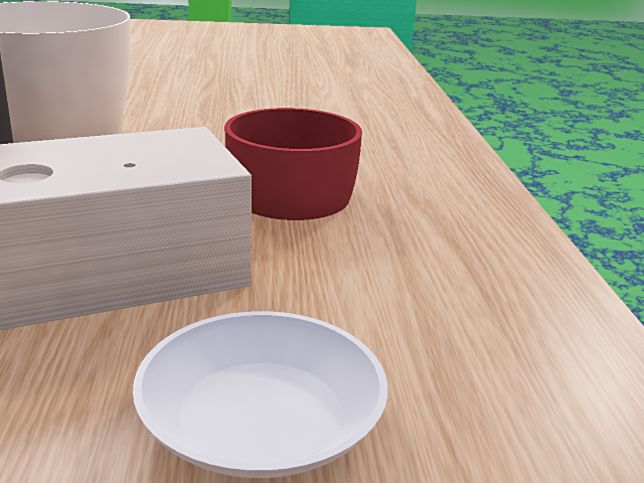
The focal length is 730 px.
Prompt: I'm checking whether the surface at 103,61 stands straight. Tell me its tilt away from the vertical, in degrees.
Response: 4°

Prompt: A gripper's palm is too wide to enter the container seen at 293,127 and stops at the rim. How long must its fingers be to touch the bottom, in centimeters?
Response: 3.9 cm

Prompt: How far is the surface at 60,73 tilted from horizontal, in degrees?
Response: 84°

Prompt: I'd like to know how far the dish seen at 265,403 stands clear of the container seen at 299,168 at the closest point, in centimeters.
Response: 12.6 cm

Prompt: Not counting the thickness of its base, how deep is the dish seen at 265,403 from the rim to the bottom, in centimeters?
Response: 1.5 cm

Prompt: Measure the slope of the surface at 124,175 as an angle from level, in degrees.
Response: 0°

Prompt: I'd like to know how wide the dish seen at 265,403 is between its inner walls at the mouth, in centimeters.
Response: 8.7 cm

